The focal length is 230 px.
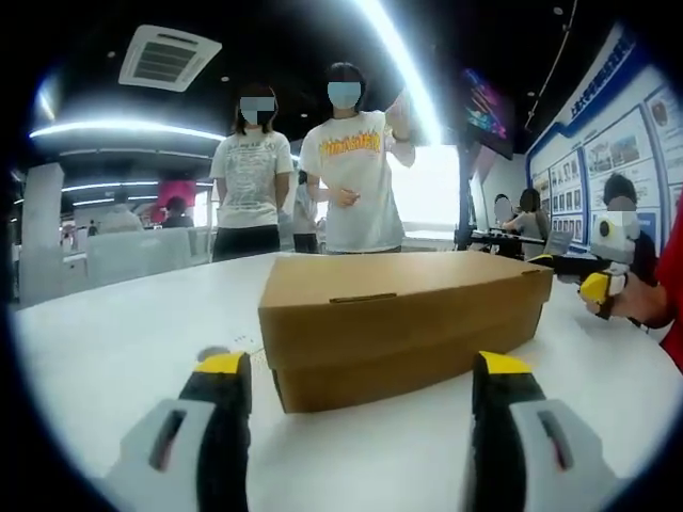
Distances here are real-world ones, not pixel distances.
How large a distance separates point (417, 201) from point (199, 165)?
4.91m

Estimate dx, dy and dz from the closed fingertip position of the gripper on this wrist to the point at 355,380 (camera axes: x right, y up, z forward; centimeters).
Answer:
(0.2, -2.8, 0.8)

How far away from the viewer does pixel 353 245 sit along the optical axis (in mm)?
893

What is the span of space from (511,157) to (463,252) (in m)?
0.99

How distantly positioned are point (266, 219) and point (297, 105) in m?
2.87

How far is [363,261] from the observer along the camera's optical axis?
0.743 ft

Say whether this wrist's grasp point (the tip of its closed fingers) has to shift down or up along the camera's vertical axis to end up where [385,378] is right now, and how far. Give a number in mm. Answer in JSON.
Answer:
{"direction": "down", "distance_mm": 31}

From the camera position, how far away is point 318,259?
0.23m

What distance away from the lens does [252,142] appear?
89.3 cm

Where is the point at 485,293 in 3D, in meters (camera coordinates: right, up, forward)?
(0.094, -0.026, 0.147)

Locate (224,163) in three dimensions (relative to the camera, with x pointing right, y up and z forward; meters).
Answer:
(-0.644, 0.462, 0.883)

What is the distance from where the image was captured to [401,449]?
100mm

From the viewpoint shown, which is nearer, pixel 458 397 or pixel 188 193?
pixel 458 397

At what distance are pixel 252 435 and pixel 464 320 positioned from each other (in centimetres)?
16.9

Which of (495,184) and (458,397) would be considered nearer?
(458,397)

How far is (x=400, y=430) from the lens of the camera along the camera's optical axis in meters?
0.12

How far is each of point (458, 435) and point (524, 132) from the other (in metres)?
4.81

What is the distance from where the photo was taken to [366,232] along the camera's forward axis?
2.873 ft

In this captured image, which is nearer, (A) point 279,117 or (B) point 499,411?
(B) point 499,411

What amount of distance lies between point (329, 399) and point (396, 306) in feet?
0.27

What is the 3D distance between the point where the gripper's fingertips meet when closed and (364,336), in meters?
0.009

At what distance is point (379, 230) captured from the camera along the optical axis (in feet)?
2.89

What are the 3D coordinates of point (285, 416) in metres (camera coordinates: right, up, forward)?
(-0.051, -0.112, 0.125)

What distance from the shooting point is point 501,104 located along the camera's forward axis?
728 millimetres

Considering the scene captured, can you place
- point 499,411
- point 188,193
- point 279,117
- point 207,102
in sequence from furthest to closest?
point 279,117 → point 188,193 → point 207,102 → point 499,411

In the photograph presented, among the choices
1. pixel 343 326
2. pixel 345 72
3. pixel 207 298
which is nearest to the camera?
pixel 343 326

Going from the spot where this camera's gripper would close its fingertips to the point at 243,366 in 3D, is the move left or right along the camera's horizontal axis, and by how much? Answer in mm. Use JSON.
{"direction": "left", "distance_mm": 55}
